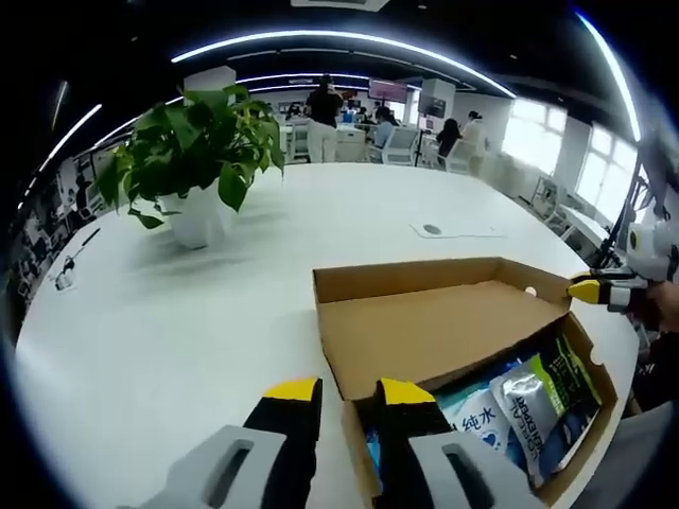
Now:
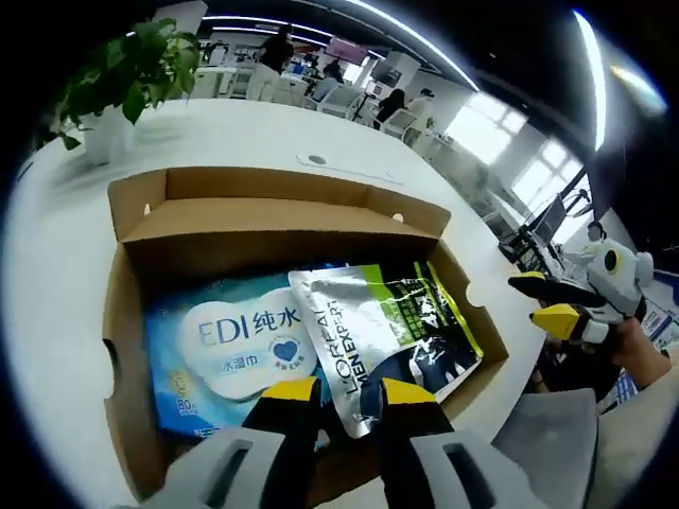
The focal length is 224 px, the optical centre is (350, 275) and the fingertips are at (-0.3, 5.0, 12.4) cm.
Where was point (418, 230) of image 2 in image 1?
[553, 306]
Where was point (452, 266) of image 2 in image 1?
[580, 334]
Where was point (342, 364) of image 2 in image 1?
[529, 441]
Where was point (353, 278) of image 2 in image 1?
[527, 373]
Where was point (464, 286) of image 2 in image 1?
[588, 350]
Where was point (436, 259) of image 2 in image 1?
[567, 329]
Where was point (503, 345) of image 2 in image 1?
[614, 390]
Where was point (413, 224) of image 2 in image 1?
[546, 298]
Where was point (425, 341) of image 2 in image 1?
[570, 406]
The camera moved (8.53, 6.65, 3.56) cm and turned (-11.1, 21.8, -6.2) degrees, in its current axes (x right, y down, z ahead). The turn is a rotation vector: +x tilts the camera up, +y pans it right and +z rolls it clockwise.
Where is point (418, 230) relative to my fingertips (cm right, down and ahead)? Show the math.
In image 1: (553, 306)
Lens distortion: too large to triangulate
Depth: about 24.4 cm
Right of the camera: about 7.8 cm
Down from the camera: about -5.2 cm
From the fingertips = (right, down, depth) - fingertips = (7.8, -5.2, 24.4) - (-0.3, 5.0, 12.4) = (8.1, -10.2, 12.0) cm
Between the fingers? no
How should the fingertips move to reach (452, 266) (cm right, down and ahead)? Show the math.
In image 1: (580, 334)
Lens distortion: too large to triangulate
Depth: about 22.1 cm
Right of the camera: about 10.9 cm
Down from the camera: about -1.0 cm
From the fingertips = (right, down, depth) - fingertips = (10.9, -1.0, 22.1) - (-0.3, 5.0, 12.4) = (11.2, -6.0, 9.7) cm
Between the fingers? no
